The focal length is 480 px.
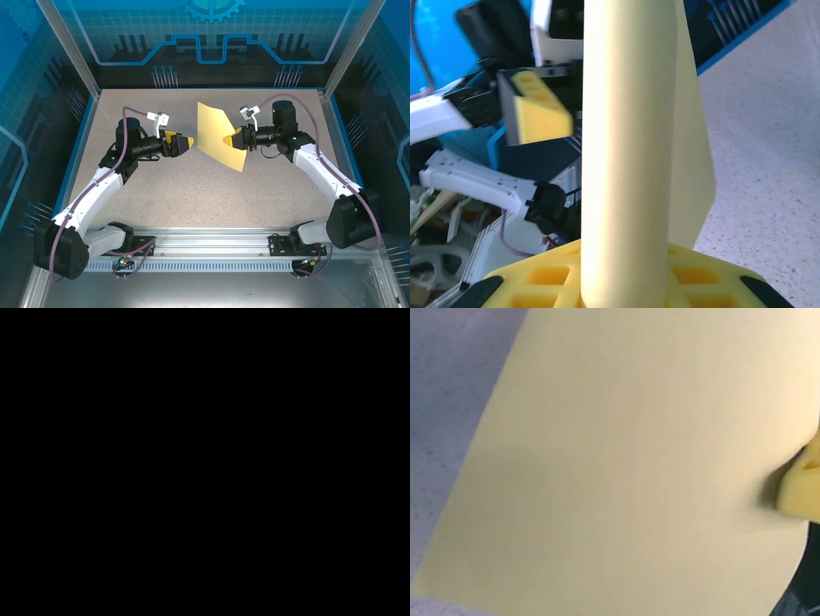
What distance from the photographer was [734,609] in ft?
0.714

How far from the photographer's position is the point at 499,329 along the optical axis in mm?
617

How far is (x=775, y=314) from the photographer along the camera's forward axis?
0.508 feet

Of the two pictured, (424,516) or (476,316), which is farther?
(476,316)

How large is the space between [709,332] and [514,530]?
3.39 inches

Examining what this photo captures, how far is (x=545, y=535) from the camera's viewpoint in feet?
0.516

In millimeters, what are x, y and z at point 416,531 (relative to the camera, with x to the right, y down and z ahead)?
(-159, 56, 374)

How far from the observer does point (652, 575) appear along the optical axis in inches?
7.17

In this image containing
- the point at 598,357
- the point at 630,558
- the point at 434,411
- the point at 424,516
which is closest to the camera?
the point at 598,357

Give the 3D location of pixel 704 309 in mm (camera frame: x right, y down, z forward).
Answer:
(26, -45, 143)

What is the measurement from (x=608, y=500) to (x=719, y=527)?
0.167ft

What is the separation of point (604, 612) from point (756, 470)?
0.253 feet

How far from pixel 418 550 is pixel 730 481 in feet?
0.913

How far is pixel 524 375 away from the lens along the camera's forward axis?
132mm

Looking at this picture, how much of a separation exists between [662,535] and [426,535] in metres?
0.266

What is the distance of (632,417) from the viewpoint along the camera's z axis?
150 mm

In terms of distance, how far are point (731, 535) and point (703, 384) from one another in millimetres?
67

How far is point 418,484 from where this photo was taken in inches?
15.69

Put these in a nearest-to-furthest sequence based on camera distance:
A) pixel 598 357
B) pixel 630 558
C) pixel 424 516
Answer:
pixel 598 357, pixel 630 558, pixel 424 516

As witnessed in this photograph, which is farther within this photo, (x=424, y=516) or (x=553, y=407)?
(x=424, y=516)

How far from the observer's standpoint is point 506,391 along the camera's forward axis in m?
0.132

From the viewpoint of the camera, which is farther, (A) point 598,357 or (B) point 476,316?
(B) point 476,316

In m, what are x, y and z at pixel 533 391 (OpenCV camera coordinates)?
(-0.023, -0.020, 0.135)
